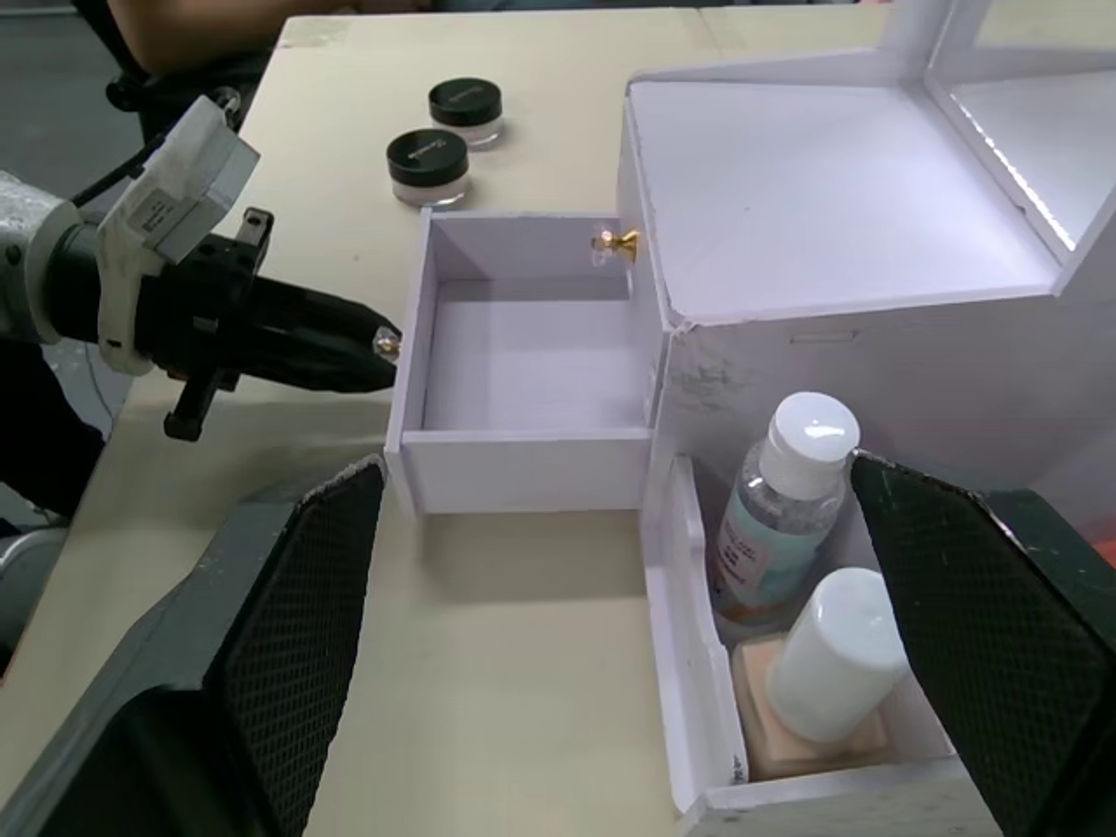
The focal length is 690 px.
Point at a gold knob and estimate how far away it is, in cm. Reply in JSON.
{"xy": [611, 243], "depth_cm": 27.1}
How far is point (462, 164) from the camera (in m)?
0.431
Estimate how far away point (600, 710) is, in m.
0.229
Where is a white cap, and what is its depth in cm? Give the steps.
Pixel: (811, 440)
Edge pixels: (780, 491), (832, 398)
Apparent span = sqrt((832 - 780)^2 + (491 - 398)^2) = 107 px
True span: about 2.8 cm
Depth = focal length * true span / apparent span = 690 * 2.8 / 107 = 18.1 cm
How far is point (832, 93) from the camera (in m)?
0.268
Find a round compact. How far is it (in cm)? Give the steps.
Pixel: (428, 161)
Edge pixels: (389, 168), (468, 168)
Apparent span = 468 - 389 = 79 px
True span: about 4.8 cm
Depth = focal length * true span / apparent span = 690 * 4.8 / 79 = 41.9 cm
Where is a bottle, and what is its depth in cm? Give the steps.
Pixel: (789, 492)
Edge pixels: (729, 499), (825, 535)
Apparent span = sqrt((825 - 729)^2 + (535 - 499)^2) = 103 px
True span: about 2.8 cm
Depth = focal length * true span / apparent span = 690 * 2.8 / 103 = 18.8 cm
